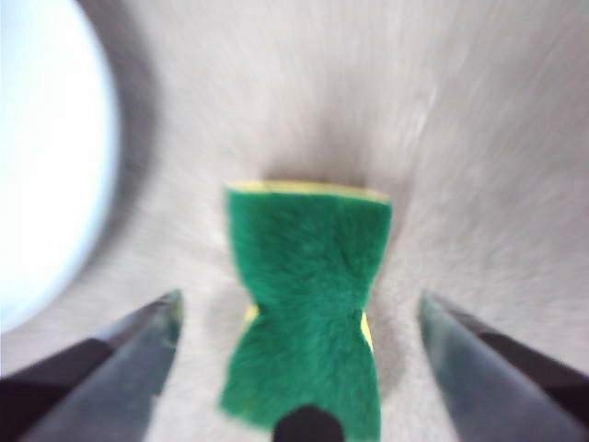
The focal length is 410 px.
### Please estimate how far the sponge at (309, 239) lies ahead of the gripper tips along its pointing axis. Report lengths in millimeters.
32

